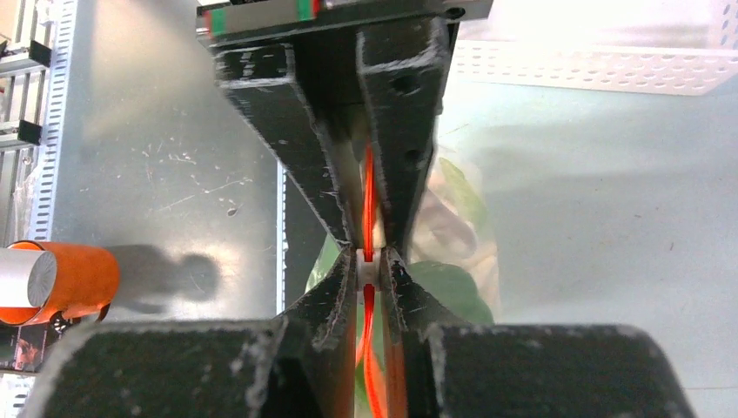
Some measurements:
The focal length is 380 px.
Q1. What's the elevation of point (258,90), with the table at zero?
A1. 30.5 cm.

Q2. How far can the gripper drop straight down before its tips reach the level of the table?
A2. 23.9 cm.

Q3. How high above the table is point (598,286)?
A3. 0.0 cm.

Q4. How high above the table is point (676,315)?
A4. 0.0 cm.

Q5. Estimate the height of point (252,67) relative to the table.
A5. 30.8 cm.

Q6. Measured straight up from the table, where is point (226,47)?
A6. 30.9 cm.

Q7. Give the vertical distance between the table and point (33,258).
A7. 11.6 cm.

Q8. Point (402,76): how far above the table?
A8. 30.1 cm.

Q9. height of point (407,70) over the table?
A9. 30.2 cm.

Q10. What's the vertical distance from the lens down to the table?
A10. 38.5 cm.

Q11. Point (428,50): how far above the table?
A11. 30.4 cm.

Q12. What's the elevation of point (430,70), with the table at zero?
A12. 30.1 cm.

